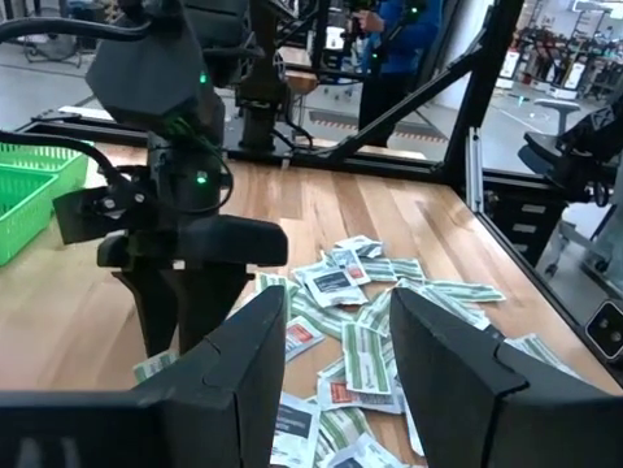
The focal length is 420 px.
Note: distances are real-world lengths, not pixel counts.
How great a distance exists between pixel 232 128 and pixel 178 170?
1.797ft

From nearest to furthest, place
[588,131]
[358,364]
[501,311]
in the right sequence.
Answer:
[358,364] → [501,311] → [588,131]

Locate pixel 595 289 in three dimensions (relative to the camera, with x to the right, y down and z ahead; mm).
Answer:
(1623, 316, 2402)

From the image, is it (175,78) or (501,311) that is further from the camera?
(501,311)

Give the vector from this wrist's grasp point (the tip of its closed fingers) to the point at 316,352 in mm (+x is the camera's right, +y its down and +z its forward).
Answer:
(-5, 85, 264)

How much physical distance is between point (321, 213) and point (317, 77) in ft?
4.95

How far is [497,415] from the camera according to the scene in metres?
0.06

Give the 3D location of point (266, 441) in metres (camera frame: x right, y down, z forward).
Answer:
(-0.009, 0.040, 0.081)

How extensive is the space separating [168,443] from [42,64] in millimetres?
5699

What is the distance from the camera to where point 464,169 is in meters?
0.79

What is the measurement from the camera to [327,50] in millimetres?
2144

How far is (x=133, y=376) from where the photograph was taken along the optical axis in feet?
1.04

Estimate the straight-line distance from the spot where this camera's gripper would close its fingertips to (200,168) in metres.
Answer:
0.22

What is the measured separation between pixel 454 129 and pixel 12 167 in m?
0.68

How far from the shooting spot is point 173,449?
0.04 metres

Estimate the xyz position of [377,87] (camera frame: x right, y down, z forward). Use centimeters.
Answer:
(31.4, -70.1, 202.8)

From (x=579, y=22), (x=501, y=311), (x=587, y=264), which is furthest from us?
(x=579, y=22)

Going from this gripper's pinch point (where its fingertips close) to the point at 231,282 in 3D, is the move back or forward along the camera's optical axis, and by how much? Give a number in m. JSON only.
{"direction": "forward", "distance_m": 0.174}

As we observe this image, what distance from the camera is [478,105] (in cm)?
74.1

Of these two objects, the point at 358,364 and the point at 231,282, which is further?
the point at 358,364

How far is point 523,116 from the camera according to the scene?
4458 mm

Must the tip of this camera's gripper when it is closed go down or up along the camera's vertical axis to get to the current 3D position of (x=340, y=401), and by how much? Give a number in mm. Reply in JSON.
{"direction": "down", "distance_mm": 110}

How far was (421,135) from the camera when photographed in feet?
13.47

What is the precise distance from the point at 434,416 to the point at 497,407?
0.02 m

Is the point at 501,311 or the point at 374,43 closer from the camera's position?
the point at 501,311

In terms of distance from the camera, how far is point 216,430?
0.05m

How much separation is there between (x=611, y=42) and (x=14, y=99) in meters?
5.59
